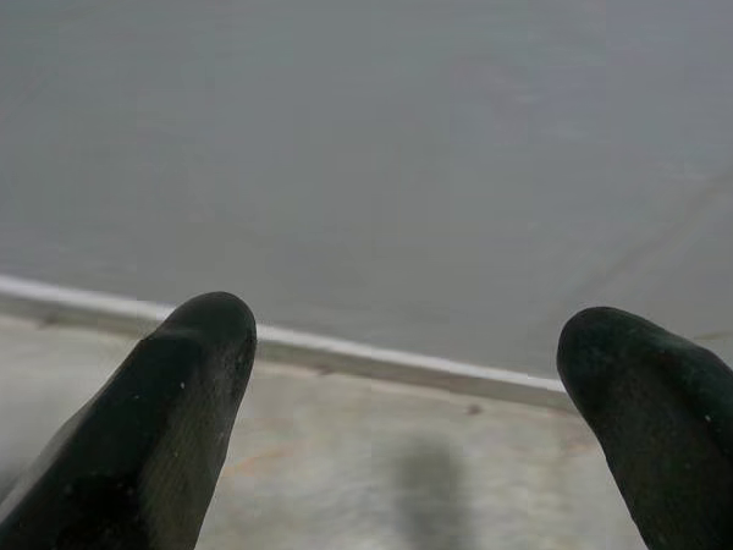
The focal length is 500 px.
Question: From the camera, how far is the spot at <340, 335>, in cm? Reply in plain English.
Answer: The z-distance from the camera to the spot at <340, 335> is 64.6 centimeters.

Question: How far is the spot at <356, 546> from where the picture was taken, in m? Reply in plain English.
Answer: The depth of the spot at <356, 546> is 0.620 meters.

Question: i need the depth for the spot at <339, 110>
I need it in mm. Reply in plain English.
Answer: The z-distance from the camera to the spot at <339, 110> is 327 millimeters.

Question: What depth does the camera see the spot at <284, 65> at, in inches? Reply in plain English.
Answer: Measured from the camera, the spot at <284, 65> is 12.0 inches away.

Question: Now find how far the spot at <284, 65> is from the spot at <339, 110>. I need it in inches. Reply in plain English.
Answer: Measured point to point, the spot at <339, 110> and the spot at <284, 65> are 1.7 inches apart.

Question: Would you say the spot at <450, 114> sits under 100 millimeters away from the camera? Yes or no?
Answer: No

